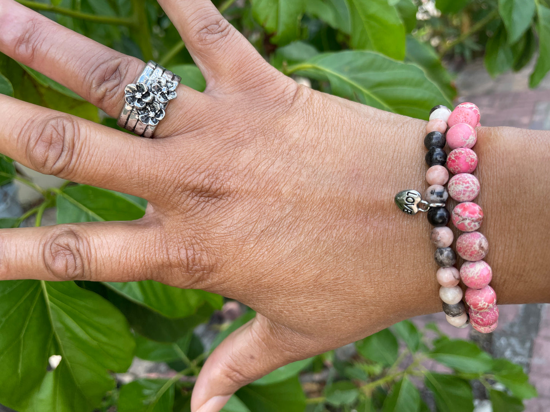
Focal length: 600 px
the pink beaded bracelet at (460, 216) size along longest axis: 70 mm
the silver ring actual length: 22 mm
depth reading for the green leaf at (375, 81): 235 mm
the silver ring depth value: 182 mm
